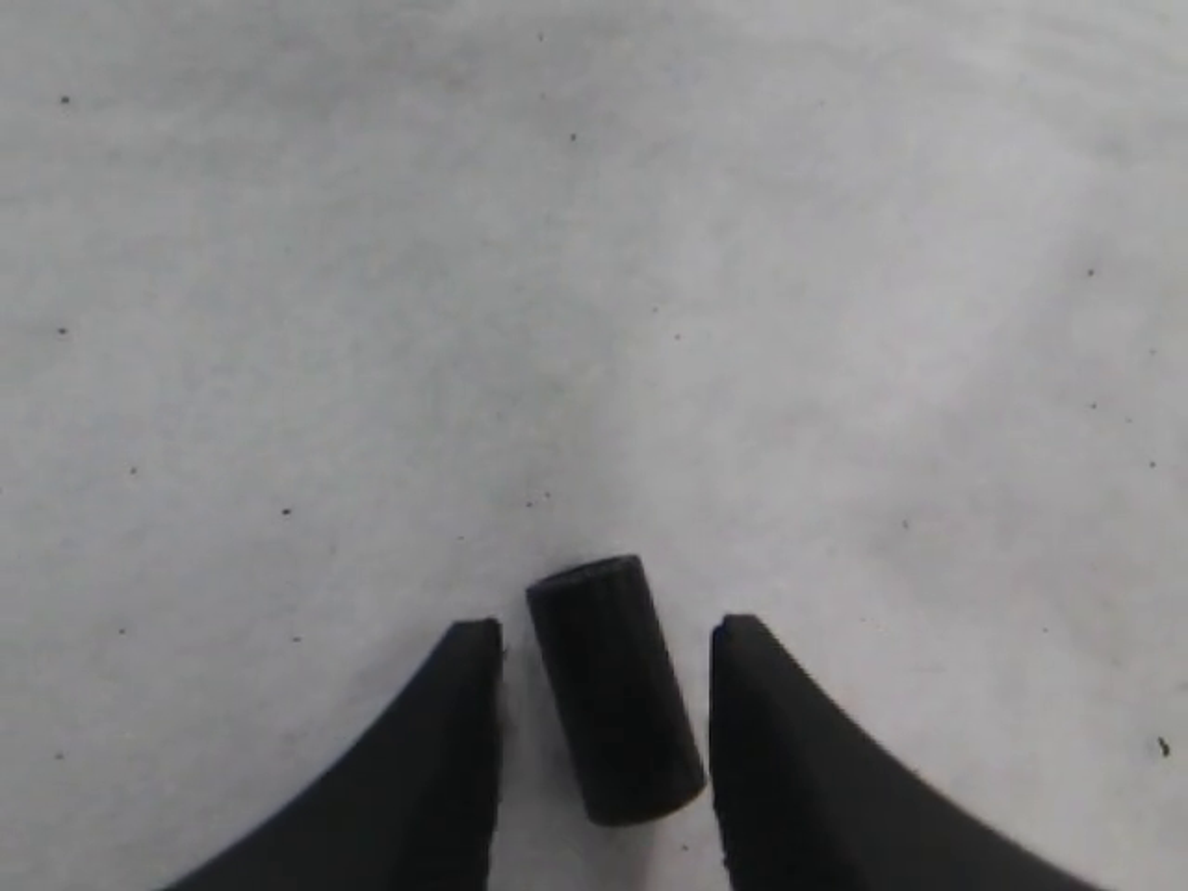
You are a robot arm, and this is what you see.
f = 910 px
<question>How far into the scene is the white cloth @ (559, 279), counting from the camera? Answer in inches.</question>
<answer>5.6 in.</answer>
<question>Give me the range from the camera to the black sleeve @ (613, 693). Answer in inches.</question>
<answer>4.8 in.</answer>
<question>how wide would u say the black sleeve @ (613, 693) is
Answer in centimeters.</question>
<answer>1.7 cm.</answer>
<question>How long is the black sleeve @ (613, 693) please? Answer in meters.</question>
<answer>0.034 m.</answer>
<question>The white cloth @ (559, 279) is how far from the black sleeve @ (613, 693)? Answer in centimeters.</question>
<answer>6.2 cm.</answer>
